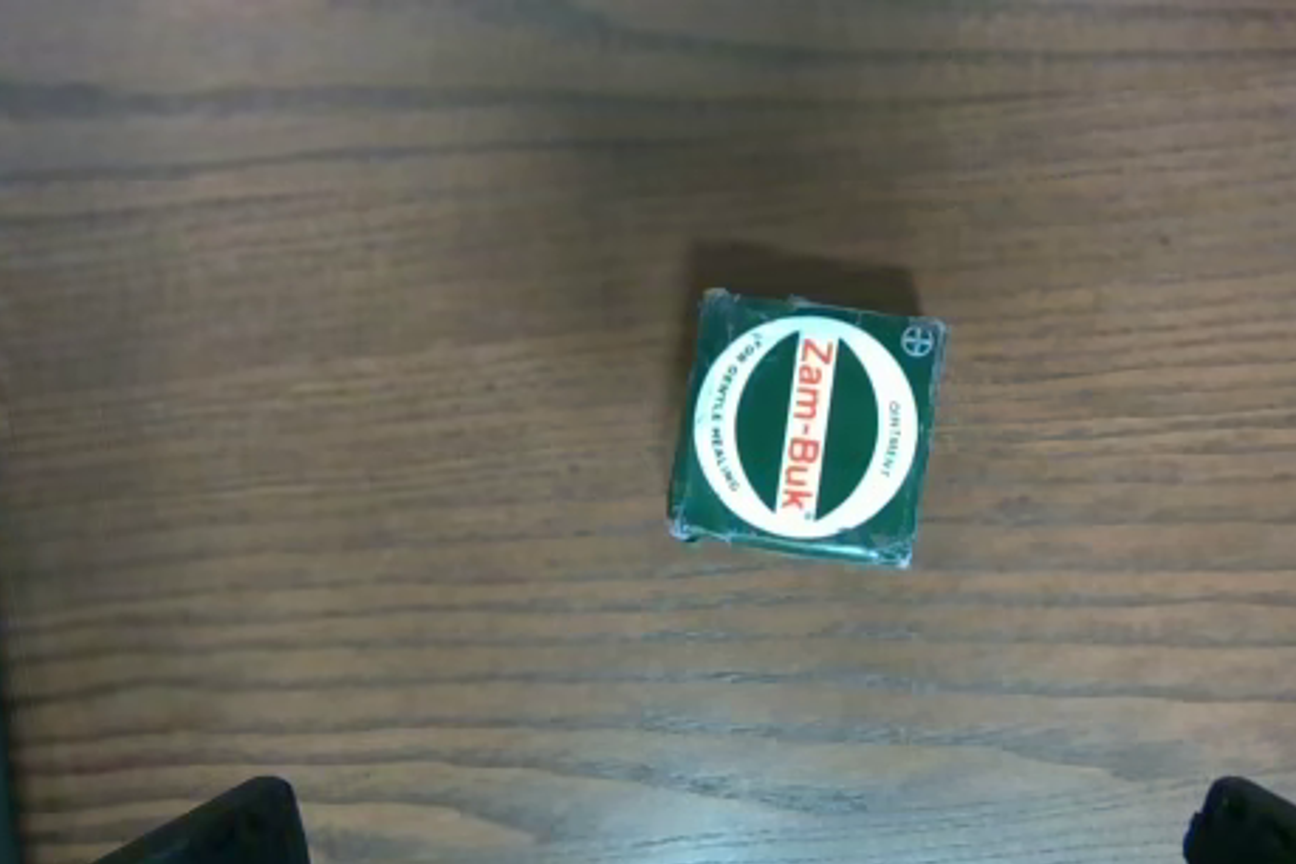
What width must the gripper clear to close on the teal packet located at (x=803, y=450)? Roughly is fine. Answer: 6 cm.
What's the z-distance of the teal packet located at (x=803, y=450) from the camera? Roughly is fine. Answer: 23 cm.
